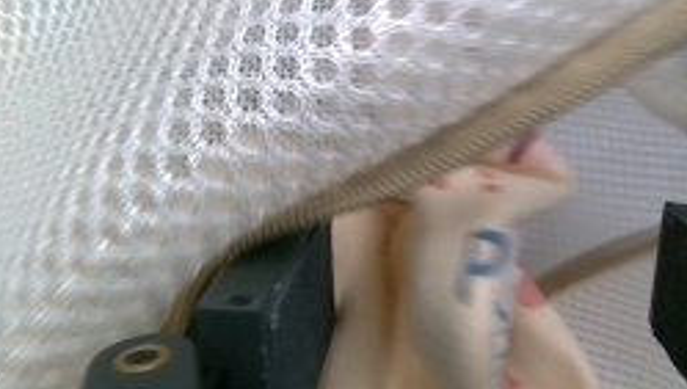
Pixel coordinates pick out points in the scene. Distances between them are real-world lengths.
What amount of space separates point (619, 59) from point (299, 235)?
0.057 m

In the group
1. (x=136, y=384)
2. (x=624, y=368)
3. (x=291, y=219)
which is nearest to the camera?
(x=136, y=384)

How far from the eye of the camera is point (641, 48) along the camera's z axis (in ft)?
0.294

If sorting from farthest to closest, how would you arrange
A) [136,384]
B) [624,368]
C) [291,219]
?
[624,368] → [291,219] → [136,384]

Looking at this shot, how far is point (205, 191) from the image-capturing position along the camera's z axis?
109 millimetres

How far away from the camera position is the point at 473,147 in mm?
102

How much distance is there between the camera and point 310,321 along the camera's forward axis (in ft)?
0.302

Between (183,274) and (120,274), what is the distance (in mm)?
18

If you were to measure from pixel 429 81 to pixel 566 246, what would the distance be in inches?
4.74

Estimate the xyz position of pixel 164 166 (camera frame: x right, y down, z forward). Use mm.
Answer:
(-32, -5, 116)

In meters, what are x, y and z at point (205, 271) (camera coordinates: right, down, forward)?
(-0.020, 0.012, 0.094)

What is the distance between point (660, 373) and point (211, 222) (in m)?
0.157

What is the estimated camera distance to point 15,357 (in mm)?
122

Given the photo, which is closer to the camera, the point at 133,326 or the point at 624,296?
the point at 133,326

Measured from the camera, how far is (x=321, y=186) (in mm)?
95

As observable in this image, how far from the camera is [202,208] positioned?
0.348ft

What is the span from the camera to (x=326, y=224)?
0.098 meters

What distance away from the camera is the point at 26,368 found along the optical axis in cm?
11.5

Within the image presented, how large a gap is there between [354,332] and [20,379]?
0.194 feet

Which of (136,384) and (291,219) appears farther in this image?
(291,219)

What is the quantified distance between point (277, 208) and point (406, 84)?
3.0 cm

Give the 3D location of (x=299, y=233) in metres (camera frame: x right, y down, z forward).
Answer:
(-0.006, 0.006, 0.093)

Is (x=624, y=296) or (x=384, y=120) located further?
(x=624, y=296)
